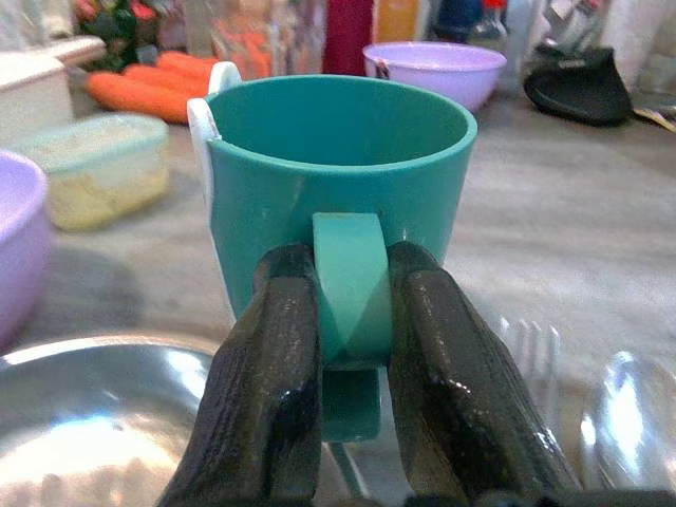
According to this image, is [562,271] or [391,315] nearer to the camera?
[391,315]

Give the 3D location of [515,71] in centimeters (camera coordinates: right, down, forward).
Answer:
(21.2, -21.3, 51.1)

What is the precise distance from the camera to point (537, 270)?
226mm

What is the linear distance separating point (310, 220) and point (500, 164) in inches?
11.67

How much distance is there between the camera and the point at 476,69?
38.0cm

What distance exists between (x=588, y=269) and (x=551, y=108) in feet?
0.973

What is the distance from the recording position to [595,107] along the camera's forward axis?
43.2cm

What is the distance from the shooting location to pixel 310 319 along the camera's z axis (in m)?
0.066

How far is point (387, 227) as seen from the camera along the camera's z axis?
0.101 meters

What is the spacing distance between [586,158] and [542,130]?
73mm

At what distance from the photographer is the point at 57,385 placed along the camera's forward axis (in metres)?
0.135

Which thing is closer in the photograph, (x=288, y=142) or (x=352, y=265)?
(x=352, y=265)

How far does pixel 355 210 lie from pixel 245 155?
27 mm

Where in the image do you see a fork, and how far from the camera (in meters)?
(528, 343), 0.178 meters

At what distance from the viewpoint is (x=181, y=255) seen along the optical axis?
236 mm

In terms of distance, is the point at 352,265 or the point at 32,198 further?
the point at 32,198

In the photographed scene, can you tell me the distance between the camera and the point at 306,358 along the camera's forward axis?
0.198 ft

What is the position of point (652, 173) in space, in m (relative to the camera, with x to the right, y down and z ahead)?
(0.249, -0.059, 0.339)
